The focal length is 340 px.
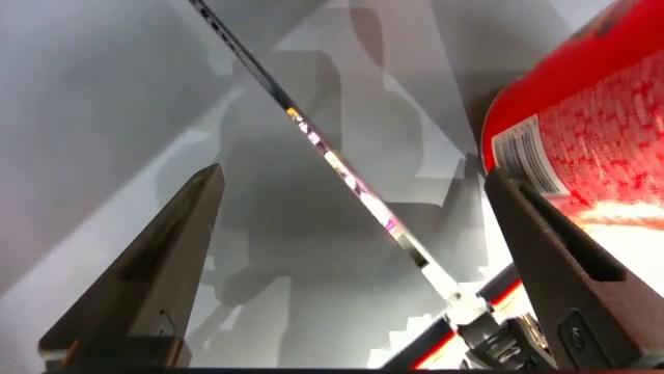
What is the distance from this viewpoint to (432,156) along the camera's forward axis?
0.146m

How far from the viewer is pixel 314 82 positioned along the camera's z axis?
0.152m

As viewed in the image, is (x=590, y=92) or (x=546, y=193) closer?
(x=590, y=92)

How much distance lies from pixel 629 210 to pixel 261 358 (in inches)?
5.57

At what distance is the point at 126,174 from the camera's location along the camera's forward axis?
15.8cm

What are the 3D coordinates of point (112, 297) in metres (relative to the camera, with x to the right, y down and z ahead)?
(-0.047, 0.022, 0.073)

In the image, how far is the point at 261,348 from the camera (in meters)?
0.148

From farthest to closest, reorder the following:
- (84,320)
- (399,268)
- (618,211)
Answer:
(399,268)
(618,211)
(84,320)

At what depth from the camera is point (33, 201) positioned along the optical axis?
0.527ft

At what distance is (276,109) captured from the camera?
15.3cm

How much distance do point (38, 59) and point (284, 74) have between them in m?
0.122

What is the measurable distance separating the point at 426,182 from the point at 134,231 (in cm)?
13.3

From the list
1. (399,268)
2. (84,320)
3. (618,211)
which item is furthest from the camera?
(399,268)

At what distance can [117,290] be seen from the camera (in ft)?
0.244

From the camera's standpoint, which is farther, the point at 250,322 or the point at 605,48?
the point at 250,322

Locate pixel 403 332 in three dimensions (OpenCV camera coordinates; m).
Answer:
(0.030, 0.058, 0.144)

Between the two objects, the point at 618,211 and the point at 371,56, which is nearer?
the point at 618,211

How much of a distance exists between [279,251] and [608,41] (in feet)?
0.421

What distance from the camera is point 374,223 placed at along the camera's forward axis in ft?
0.483

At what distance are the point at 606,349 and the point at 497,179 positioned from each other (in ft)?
0.198

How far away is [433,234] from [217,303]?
0.099m

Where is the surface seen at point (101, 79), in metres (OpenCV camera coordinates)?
(-0.110, -0.055, 0.161)

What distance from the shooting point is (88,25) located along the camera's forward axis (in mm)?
163
